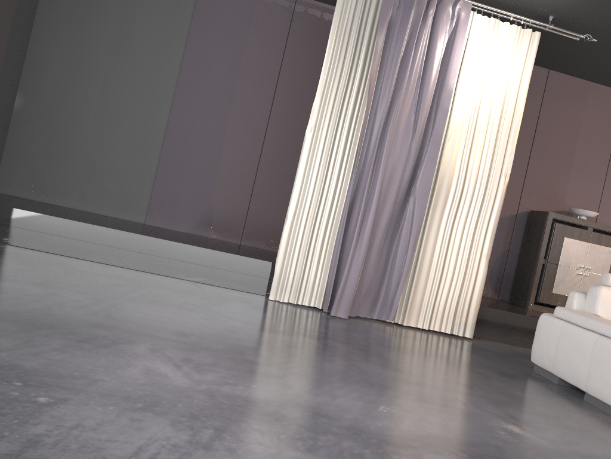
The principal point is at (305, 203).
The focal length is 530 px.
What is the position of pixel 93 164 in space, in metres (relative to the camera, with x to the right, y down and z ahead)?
(-2.15, -0.39, 5.35)

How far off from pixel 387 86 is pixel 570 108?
2.93 metres

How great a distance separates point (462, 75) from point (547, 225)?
209cm

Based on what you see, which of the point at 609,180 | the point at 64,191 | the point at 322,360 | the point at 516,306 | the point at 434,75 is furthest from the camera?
the point at 609,180

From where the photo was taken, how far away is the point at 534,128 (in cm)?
606

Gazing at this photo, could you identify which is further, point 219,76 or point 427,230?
point 219,76

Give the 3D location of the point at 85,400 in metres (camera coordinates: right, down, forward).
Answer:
(-0.76, 0.68, 1.83)

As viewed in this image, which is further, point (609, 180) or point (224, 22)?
point (609, 180)

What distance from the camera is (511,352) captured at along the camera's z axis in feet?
15.1

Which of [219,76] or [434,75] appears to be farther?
[219,76]

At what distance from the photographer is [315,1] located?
5.63m

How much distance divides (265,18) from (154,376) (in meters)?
4.29

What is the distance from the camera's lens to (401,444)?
6.81 feet

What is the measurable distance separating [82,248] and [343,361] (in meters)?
2.50

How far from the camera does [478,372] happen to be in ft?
11.8

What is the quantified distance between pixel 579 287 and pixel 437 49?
10.3 ft

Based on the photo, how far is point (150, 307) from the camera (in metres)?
3.31

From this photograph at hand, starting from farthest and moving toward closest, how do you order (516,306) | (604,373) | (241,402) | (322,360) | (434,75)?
(516,306) → (434,75) → (604,373) → (322,360) → (241,402)

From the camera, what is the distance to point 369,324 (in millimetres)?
4382

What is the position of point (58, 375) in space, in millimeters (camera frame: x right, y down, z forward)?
(-928, 646, 1983)

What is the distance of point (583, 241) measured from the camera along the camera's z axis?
574 centimetres

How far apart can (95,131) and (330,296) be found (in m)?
2.93

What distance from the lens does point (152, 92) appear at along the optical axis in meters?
5.42
